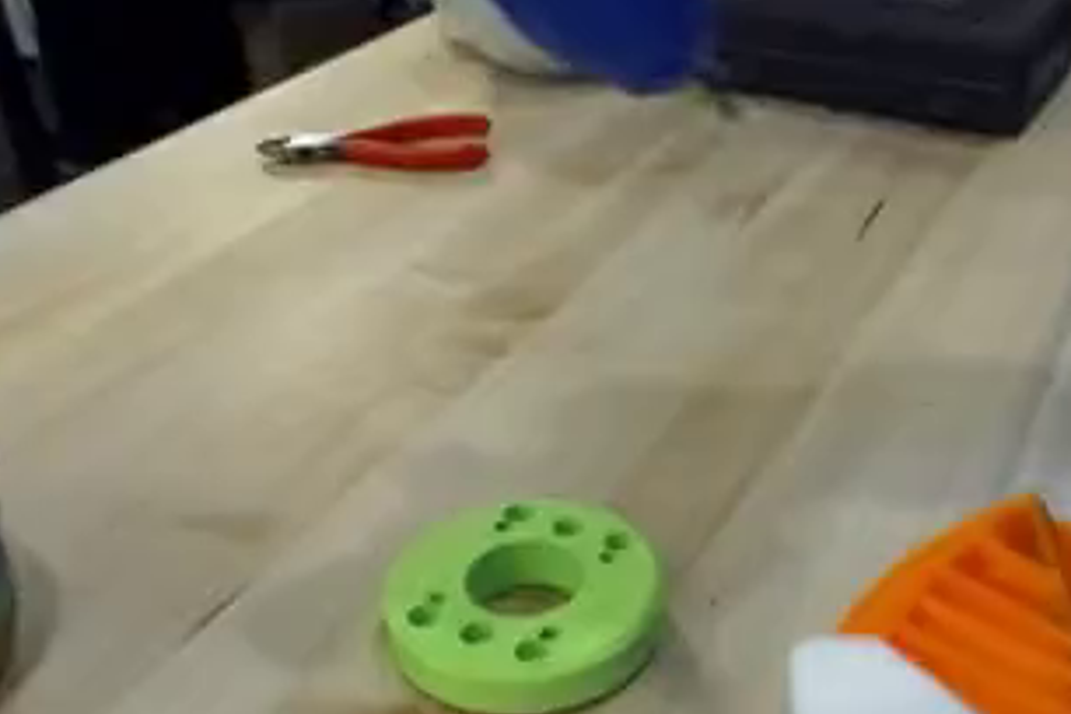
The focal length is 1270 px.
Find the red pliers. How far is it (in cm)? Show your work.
Pixel: (425, 145)
Endpoints: (264, 141), (484, 141)
Size in the image = 484 - 264 = 220 px
Physical size ≈ 12.8 cm
Distance = focal length * physical size / size in the image = 1270 * 12.8 / 220 = 73.9 cm
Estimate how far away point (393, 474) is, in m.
0.49
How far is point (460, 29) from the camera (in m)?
0.83
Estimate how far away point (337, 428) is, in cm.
51.2
